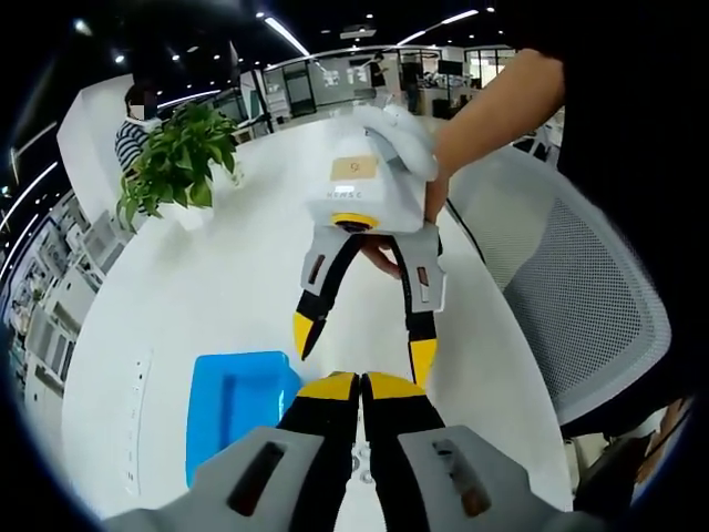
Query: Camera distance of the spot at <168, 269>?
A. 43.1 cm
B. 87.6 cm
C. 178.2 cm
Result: A
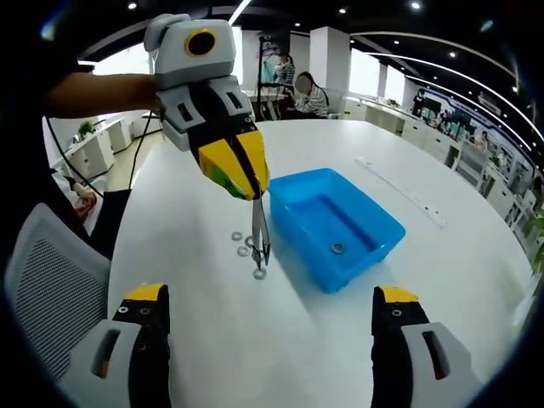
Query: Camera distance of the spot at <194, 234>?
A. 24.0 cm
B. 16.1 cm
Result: A
